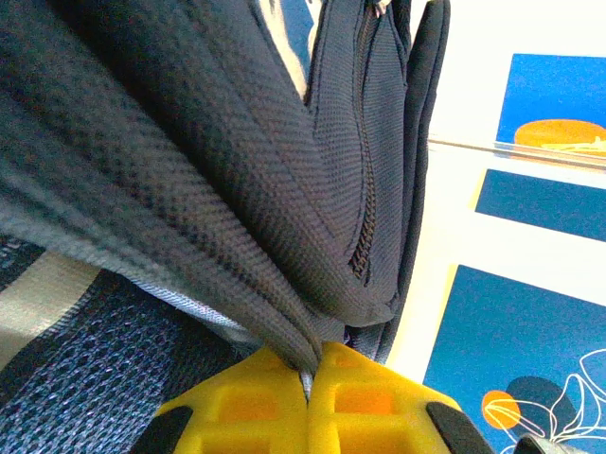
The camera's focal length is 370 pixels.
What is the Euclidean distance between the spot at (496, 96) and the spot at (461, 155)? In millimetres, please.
About 183 mm.
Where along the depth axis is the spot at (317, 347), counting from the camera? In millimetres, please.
About 80 mm.
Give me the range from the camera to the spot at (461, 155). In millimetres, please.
About 769 mm.
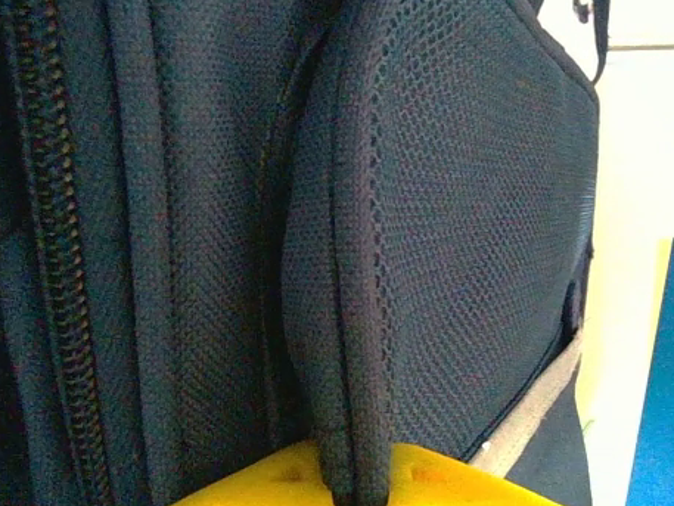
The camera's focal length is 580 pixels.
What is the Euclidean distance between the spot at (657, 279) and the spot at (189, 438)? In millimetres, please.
About 747 mm.
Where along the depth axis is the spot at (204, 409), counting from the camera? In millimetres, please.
About 79 mm.
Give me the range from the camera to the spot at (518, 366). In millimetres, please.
About 157 mm.
